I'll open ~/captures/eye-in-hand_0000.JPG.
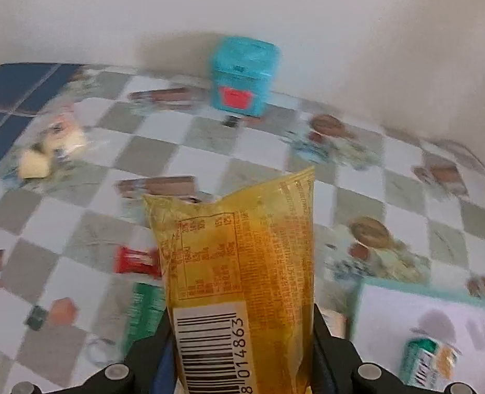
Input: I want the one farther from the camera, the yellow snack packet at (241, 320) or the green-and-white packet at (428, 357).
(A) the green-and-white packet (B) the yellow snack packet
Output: A
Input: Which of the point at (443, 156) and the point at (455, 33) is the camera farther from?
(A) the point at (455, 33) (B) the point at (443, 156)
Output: B
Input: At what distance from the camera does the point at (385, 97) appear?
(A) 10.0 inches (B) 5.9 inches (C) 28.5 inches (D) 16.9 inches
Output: D
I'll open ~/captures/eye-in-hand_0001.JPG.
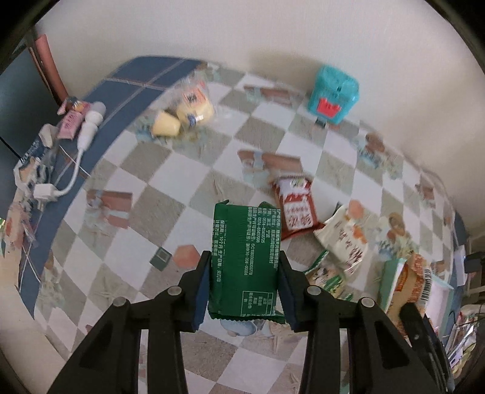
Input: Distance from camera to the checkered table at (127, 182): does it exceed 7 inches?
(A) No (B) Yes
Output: B
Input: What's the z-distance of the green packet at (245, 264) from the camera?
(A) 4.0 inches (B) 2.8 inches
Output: A
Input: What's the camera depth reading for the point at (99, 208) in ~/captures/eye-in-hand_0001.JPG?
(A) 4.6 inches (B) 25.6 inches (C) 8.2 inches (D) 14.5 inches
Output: C
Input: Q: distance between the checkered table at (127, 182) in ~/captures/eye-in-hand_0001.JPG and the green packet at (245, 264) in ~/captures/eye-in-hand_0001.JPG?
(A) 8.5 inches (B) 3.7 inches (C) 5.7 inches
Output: A
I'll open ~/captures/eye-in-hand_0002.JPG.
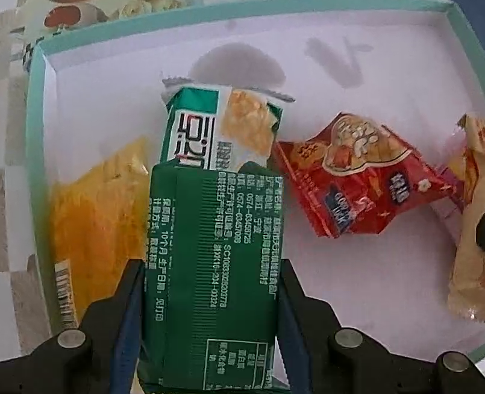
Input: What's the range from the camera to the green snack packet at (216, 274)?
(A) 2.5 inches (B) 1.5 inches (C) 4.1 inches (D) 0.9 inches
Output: C
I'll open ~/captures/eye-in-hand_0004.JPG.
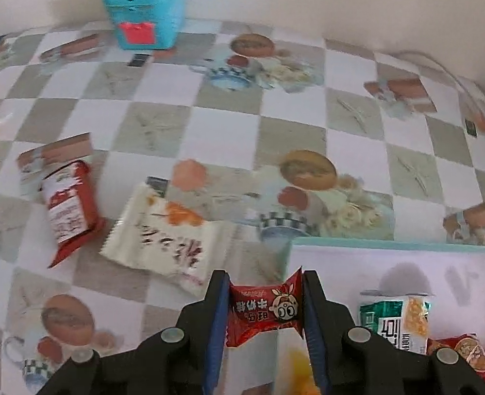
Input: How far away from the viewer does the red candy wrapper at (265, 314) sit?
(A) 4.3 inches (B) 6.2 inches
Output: A
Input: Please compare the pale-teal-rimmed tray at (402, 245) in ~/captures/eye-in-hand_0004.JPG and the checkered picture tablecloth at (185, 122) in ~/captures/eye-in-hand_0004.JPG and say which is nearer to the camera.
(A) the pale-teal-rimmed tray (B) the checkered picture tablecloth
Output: A
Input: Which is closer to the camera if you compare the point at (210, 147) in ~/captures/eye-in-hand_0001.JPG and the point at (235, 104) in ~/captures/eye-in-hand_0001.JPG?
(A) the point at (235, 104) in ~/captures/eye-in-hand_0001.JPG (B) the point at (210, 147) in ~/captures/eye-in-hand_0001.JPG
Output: B
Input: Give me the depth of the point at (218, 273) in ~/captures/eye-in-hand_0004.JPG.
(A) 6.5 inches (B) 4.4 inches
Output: B
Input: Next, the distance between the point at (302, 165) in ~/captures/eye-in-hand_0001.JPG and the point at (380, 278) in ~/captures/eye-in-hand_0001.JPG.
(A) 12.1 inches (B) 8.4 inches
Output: B
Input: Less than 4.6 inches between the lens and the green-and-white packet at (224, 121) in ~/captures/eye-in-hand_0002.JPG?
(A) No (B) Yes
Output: A
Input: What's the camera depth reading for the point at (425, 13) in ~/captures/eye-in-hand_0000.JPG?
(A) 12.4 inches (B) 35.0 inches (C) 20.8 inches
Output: A
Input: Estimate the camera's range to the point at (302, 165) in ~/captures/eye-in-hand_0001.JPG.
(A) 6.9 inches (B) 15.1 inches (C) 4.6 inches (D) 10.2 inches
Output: D
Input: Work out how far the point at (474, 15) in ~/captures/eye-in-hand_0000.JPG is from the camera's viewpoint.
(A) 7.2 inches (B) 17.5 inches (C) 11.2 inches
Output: C
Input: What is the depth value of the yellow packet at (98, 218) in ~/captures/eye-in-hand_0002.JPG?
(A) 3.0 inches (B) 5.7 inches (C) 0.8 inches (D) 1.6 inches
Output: B
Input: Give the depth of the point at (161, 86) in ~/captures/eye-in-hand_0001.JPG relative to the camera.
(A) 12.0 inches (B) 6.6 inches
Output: A
